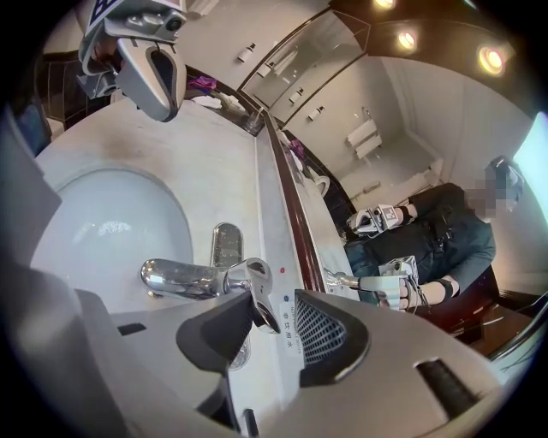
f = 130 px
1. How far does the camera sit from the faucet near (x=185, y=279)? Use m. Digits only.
0.11
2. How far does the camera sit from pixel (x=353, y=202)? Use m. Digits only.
1.53
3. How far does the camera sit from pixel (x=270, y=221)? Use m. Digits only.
0.32
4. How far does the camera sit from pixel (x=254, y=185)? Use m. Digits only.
0.42
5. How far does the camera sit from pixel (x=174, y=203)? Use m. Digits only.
0.22
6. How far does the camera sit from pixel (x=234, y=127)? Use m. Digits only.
0.57
